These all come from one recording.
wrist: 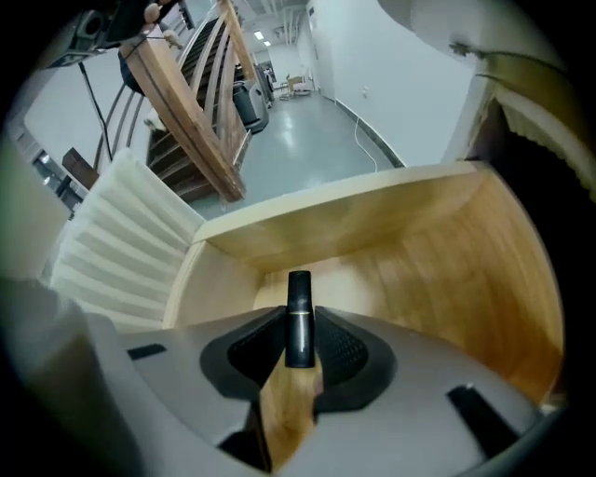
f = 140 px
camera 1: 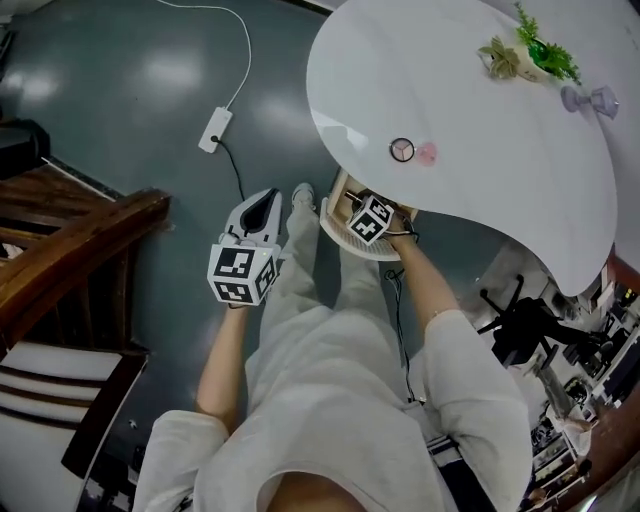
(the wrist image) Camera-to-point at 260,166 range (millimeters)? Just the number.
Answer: 1210
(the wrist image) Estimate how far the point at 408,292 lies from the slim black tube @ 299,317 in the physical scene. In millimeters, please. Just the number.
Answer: 120
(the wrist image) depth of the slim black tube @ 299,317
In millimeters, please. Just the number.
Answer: 116
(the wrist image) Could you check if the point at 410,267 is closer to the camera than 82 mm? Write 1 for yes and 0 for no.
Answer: 0
